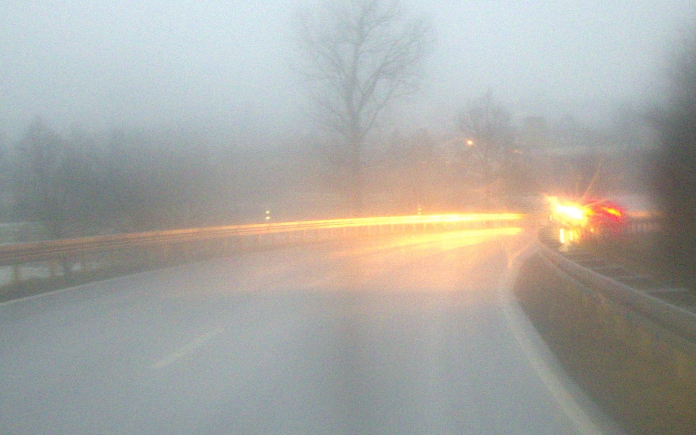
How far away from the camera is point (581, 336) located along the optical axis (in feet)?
57.8

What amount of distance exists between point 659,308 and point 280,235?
106 ft

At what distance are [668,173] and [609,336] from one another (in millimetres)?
16344

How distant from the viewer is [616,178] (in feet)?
66.4

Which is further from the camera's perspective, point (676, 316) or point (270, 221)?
point (270, 221)

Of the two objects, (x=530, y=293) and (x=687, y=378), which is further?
(x=530, y=293)

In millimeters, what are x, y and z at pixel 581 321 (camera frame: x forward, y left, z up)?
(19735, -2994, -1315)

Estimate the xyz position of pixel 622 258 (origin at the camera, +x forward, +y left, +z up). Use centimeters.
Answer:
(2033, -362, -53)

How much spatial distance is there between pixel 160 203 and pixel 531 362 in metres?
48.4

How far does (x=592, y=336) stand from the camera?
1751 centimetres

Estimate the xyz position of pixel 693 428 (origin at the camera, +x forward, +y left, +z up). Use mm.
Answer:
(10807, -2427, -1467)

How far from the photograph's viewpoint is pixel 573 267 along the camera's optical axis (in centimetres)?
2041

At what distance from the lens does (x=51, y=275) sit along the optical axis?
1045 inches

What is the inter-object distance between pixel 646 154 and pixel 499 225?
43.9 feet

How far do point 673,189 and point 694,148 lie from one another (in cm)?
125

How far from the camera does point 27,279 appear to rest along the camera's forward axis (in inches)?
977

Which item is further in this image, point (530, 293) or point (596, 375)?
point (530, 293)

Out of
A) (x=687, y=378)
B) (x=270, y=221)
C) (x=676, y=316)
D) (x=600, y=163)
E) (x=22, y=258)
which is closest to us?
(x=676, y=316)

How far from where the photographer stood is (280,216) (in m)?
44.3

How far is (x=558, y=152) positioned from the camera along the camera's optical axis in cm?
2033

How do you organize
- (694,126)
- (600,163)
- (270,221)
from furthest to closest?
1. (270,221)
2. (694,126)
3. (600,163)

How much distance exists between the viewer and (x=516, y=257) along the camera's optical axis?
20406 millimetres

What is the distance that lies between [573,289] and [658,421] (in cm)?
958
